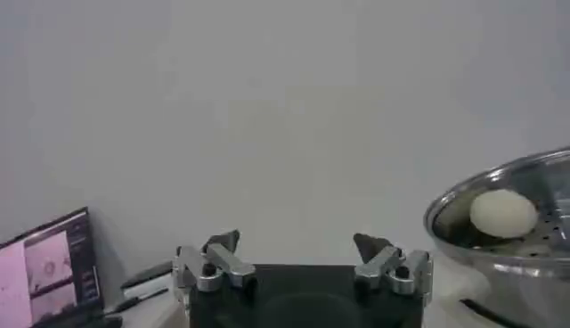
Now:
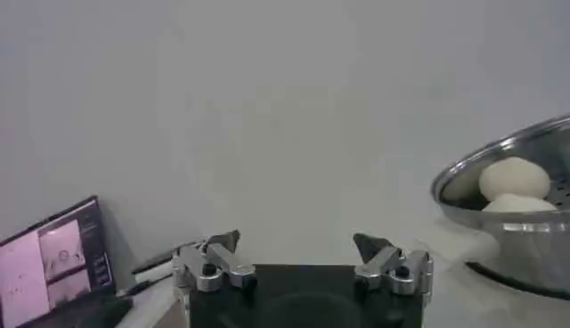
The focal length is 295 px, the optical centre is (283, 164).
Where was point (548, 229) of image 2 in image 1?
[536, 273]
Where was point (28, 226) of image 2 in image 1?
[15, 236]
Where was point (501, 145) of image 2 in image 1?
[491, 176]
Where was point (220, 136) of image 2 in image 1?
[216, 152]
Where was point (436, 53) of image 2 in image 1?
[430, 81]
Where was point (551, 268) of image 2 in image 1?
[539, 310]
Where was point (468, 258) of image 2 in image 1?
[460, 294]
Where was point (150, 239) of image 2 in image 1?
[140, 253]
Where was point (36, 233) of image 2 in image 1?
[22, 243]
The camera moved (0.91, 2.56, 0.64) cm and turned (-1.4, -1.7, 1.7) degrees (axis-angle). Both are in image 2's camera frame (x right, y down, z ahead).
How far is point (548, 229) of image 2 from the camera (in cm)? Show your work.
Match in image 1: (536, 273)
Lens distortion: small
With the camera's turn undone = (536, 273) rotated by (1.4, 1.7, -1.7) degrees = (552, 260)
Shift in y = 260 − 229 = 31 px
Pixels from centre = 260 − 164 = 96 px
Depth = (focal length × move down − pixels from centre × move ahead) / shift = (295 × 2.56 − 96 × 0.64) / 31 = (755.2 − 61.44) / 31 = 693.76 / 31 = 22.4 cm
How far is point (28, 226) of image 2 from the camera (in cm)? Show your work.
Match in image 1: (15, 236)
Lens distortion: small
With the camera's turn undone = (15, 236) rotated by (1.4, 1.7, -1.7) degrees = (34, 234)
Shift in y = 234 − 226 = 8 px, too small to triangulate
Depth ≈ 82.3 cm
